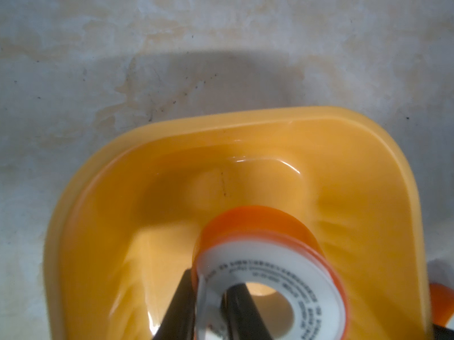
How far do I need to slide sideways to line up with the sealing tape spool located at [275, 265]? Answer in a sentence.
To line the gripper up with the sealing tape spool located at [275, 265], it needs to move 0.9 in right.

